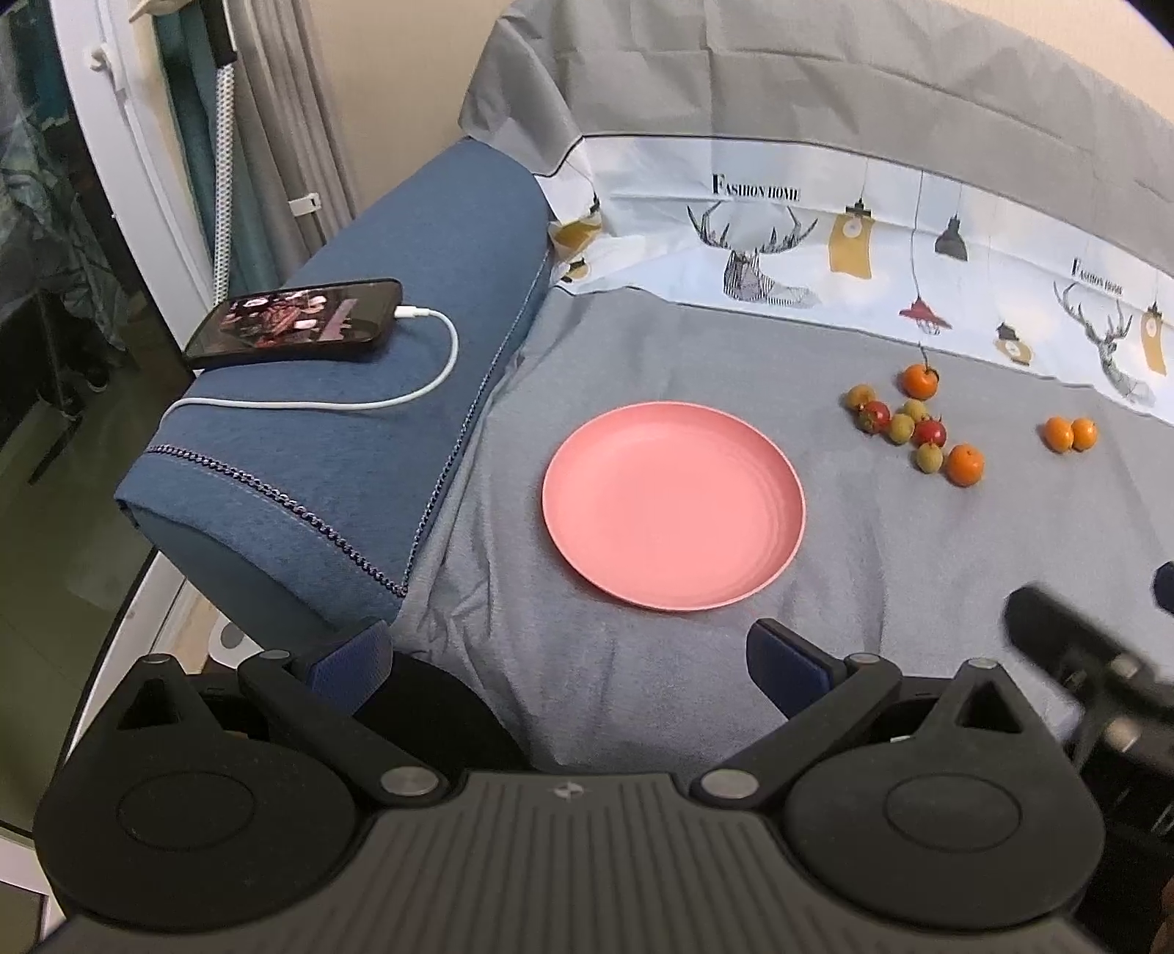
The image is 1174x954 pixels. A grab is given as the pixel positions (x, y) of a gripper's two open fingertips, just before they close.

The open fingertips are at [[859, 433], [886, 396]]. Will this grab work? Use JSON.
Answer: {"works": true}

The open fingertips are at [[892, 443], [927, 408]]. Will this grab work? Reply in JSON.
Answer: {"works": true}

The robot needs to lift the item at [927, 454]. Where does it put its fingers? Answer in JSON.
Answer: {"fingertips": [[862, 427], [904, 398]]}

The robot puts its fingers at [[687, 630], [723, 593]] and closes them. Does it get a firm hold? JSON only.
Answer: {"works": false, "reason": "slips"}

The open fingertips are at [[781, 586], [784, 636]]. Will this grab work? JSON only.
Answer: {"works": false, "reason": "finger_hits_object"}

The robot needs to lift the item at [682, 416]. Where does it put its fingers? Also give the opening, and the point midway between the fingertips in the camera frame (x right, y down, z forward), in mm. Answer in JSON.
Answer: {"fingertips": [[579, 602], [614, 557]], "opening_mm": 43, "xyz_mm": [16, 61, 376]}

